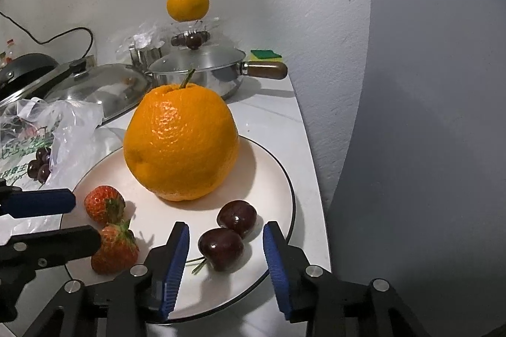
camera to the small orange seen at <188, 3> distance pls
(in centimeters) About 38.6 cm from the camera.
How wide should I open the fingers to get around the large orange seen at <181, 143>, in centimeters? About 8.4 cm, judging by the image.
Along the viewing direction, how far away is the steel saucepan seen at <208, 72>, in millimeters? 308 mm from the camera.
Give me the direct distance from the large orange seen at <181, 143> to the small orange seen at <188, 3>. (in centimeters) Estimated: 40.9 cm.
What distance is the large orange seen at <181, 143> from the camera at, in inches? About 5.7 in from the camera.
